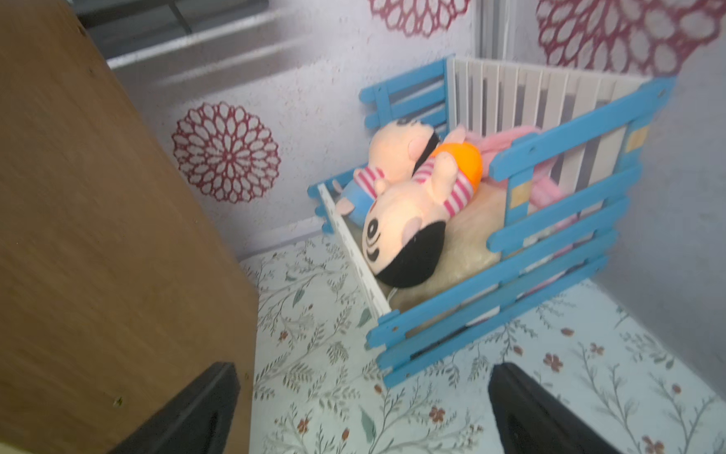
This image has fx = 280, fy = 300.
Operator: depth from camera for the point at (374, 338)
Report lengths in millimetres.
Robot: Approximately 244 millimetres.
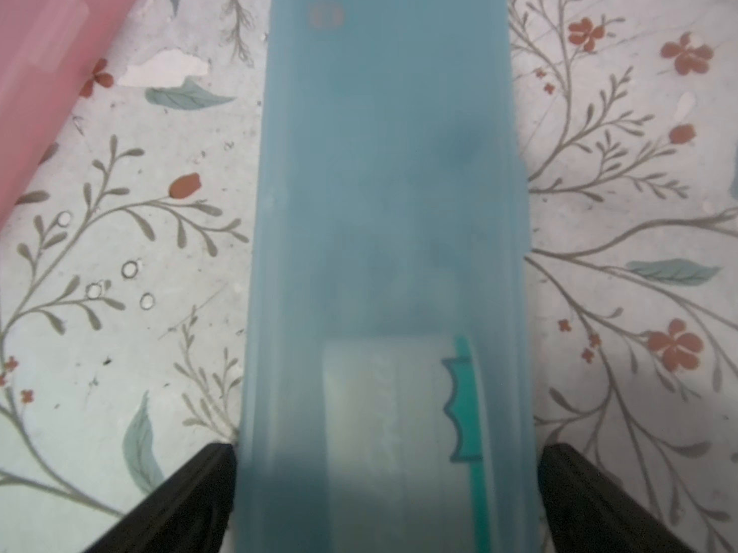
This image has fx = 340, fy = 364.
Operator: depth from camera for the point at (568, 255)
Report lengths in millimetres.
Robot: Approximately 108 millimetres.
